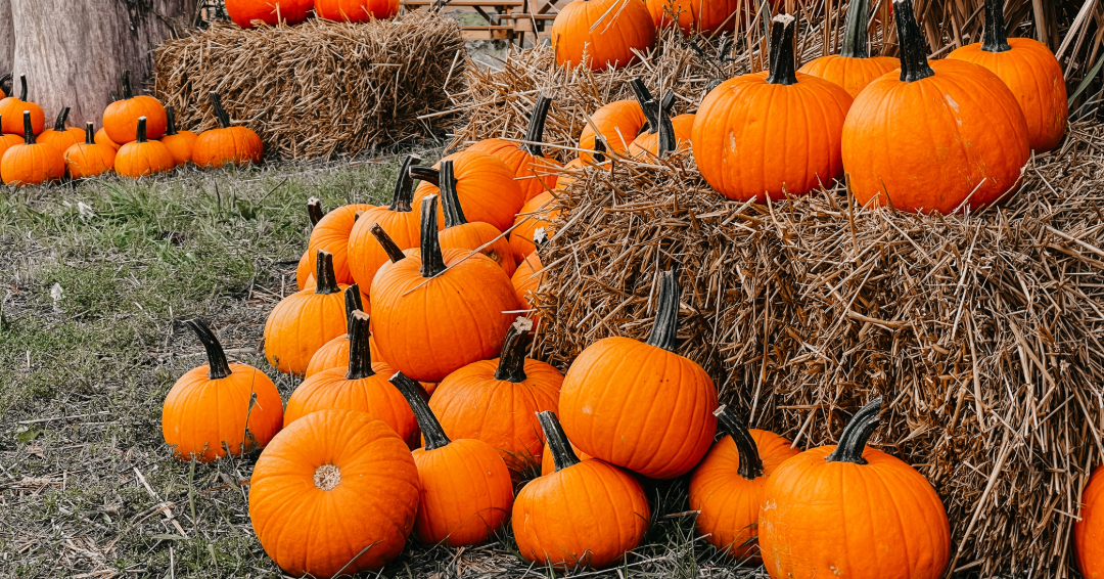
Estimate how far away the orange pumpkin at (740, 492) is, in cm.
206.8
